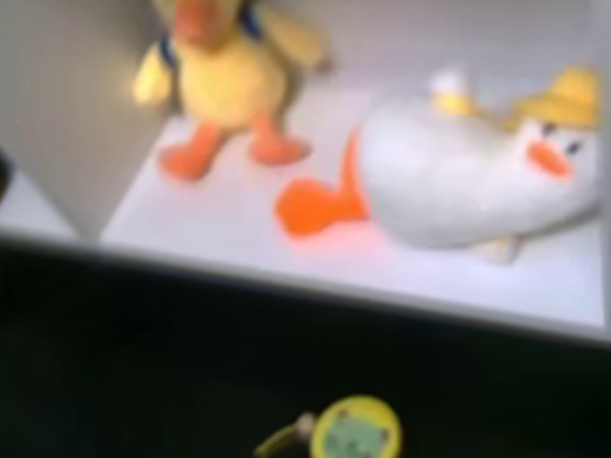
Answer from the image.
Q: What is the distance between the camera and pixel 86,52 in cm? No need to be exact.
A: 48
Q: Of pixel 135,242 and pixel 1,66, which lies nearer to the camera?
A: pixel 1,66
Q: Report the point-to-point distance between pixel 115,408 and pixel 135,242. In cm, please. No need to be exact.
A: 12
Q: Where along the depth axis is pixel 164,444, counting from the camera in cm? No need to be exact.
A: 50
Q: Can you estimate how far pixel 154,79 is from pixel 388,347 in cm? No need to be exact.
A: 22
